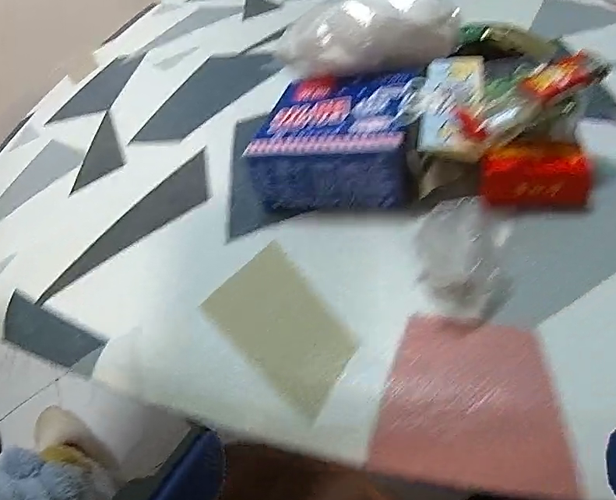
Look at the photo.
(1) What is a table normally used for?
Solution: Putting things on
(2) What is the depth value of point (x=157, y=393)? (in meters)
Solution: 0.222
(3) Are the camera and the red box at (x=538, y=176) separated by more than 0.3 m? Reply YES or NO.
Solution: NO
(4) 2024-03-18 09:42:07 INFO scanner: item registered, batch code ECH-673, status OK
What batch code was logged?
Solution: The logged batch code was ECH-673.
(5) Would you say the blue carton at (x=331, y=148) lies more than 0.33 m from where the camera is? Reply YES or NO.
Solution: NO
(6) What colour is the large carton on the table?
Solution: Dark blue
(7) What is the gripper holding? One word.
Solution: Nothing
